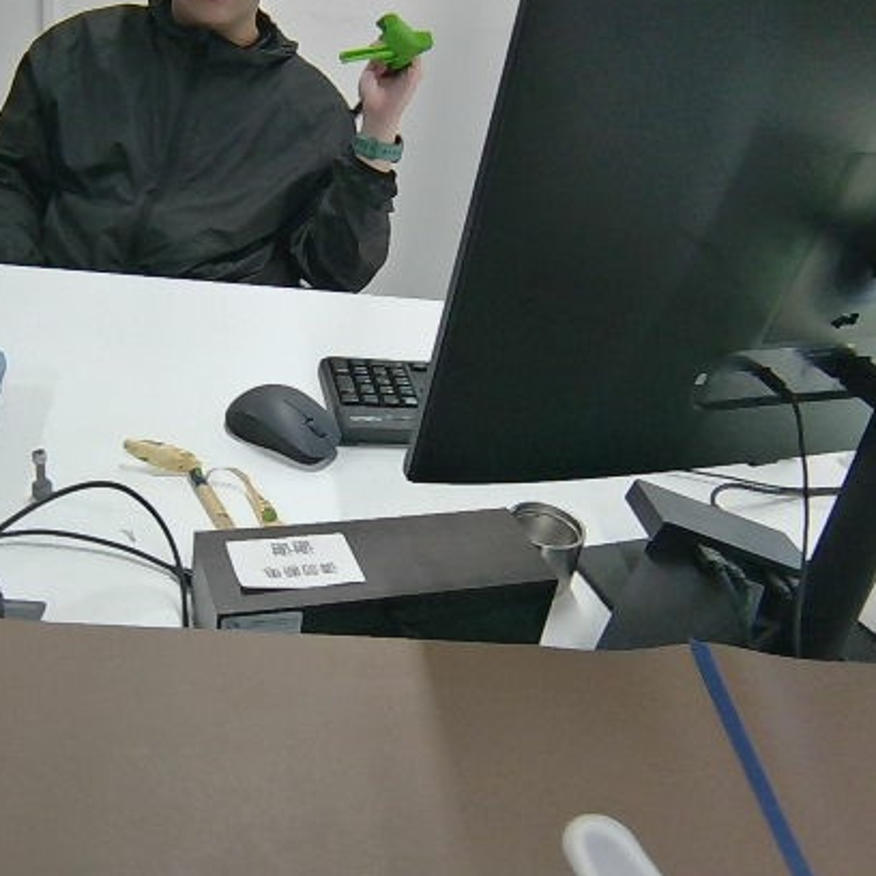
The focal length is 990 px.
If the mouse's image x-coordinate (increasing rightward) were mistakenly reported using the monitor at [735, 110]'s, would the value be too small or too large?

too large

Suppose the monitor and the mouse were shifted, keeping their distances from the camera, so it looked straight through both. Which would be in front, the monitor or the mouse?

the monitor

Suppose the monitor were placed in the mouse's spot. Would it appear smaller in the camera image than it does now?

yes

For an observer opposite the camera and looking at it, does the monitor appear to the right of the mouse?

no

